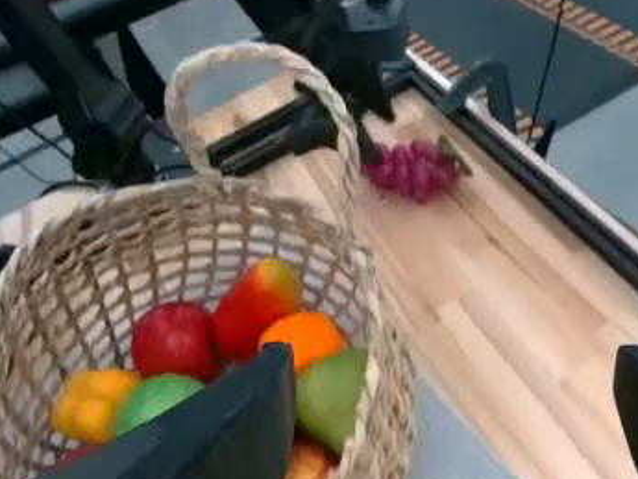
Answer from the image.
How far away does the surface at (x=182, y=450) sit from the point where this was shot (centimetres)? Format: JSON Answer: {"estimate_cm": 6.8}
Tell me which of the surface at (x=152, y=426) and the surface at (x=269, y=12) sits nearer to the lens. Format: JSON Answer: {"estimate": "surface at (x=152, y=426)"}
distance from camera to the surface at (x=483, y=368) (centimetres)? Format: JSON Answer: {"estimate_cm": 49.9}
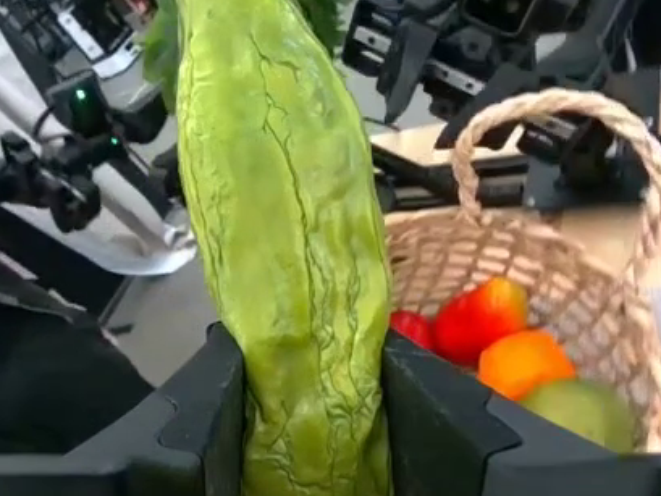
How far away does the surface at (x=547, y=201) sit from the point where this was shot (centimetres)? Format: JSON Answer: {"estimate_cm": 60.5}
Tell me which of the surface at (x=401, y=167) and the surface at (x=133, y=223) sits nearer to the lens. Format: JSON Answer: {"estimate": "surface at (x=401, y=167)"}
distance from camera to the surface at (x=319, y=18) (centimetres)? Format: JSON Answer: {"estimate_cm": 41.7}
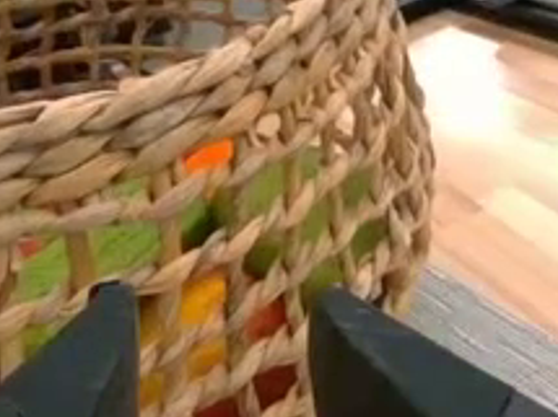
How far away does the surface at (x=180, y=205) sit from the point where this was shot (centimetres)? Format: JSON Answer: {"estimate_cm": 20.6}
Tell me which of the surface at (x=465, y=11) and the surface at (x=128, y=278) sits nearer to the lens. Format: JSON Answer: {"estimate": "surface at (x=128, y=278)"}
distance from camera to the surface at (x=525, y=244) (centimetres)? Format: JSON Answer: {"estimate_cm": 42.2}
